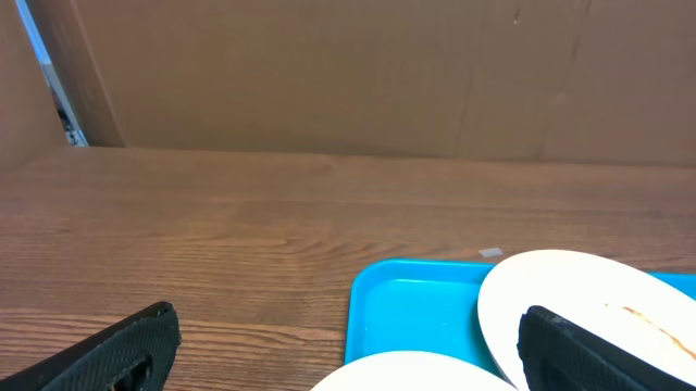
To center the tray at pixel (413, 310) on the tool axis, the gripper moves 57 mm to the right and 157 mm down.
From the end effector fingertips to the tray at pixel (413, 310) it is 236 mm.
